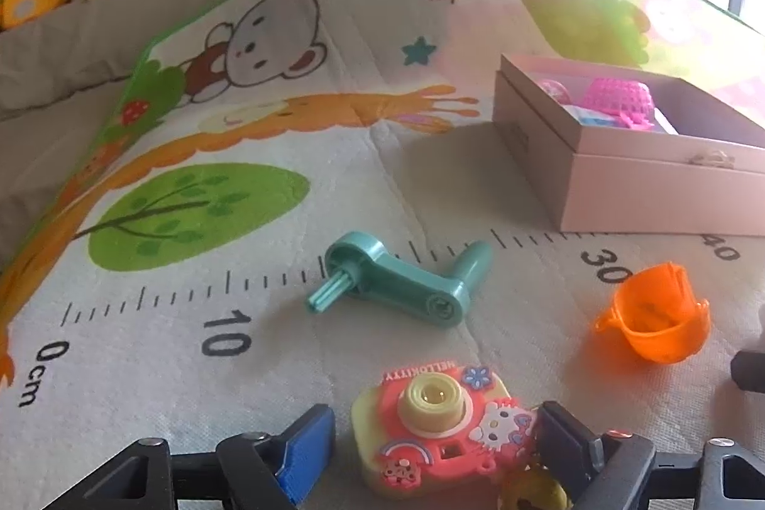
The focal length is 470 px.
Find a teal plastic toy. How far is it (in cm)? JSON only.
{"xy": [362, 268], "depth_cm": 20.9}
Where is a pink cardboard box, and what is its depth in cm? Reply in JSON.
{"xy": [721, 177], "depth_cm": 25.2}
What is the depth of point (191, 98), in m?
0.61
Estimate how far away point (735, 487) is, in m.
0.07
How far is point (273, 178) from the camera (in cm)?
32.0
